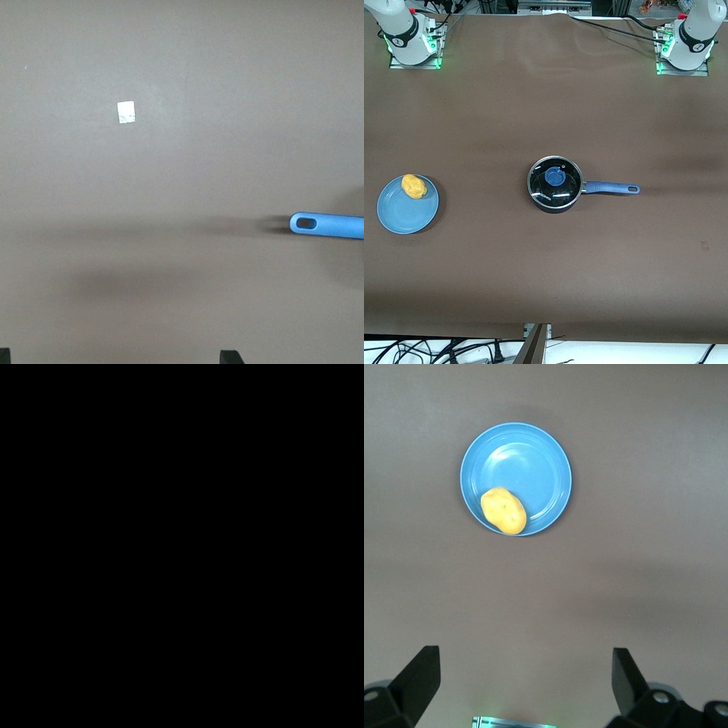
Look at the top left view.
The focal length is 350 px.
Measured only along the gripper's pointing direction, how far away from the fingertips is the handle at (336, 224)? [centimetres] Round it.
About 34 centimetres.
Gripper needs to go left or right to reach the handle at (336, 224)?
Right.
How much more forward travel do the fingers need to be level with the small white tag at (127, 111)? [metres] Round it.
About 0.40 metres.
